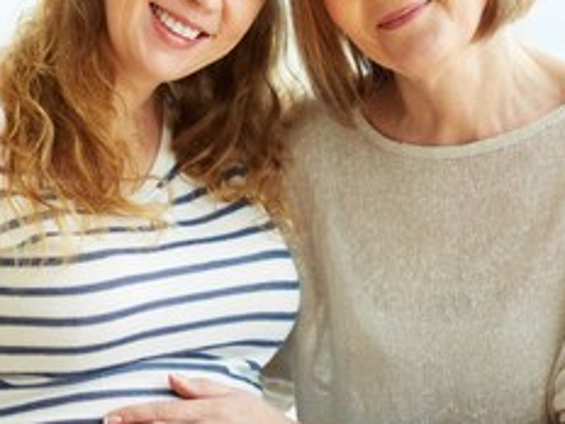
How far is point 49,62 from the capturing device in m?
2.06

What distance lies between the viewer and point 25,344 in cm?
191

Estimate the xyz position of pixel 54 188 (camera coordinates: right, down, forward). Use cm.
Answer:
(-24, -2, 193)

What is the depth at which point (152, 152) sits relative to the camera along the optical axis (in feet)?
6.95

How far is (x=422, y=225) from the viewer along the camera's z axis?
211 centimetres

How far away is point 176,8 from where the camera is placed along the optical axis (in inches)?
79.3

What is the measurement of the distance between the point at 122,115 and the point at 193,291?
0.76 feet

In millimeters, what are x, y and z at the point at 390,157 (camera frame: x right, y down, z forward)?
(128, -65, 2153)

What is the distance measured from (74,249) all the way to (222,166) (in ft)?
0.89

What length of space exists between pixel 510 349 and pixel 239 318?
1.00 feet

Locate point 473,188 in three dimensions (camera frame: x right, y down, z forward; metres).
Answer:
(0.22, -0.03, 2.10)

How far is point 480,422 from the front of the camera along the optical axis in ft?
6.81

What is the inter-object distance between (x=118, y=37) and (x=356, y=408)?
0.51 m

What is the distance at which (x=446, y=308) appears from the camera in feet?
6.84

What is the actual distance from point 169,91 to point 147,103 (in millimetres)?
55

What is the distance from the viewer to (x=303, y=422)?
2227 mm

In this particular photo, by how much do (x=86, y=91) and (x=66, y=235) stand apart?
19 centimetres

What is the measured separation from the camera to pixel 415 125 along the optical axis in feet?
7.16
